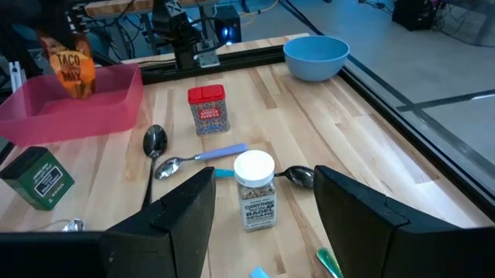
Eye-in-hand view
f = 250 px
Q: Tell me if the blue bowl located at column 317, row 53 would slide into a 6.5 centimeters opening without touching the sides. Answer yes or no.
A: No
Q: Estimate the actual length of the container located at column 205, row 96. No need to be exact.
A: 9 centimeters
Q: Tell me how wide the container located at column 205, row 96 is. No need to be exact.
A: 6 centimeters
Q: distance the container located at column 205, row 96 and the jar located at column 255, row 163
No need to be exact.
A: 21 centimeters
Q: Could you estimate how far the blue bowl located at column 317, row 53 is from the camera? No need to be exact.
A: 64 centimeters
